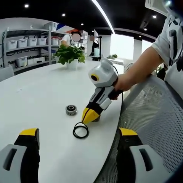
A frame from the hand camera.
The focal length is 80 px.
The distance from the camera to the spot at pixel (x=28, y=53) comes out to 1.885 metres.
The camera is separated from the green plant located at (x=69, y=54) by 0.808 metres.
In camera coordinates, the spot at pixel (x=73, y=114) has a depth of 0.277 metres.
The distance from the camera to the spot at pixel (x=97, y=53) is 2.063 metres.
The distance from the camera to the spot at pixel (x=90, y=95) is 0.414 metres.
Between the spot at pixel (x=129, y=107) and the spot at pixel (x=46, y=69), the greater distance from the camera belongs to the spot at pixel (x=46, y=69).
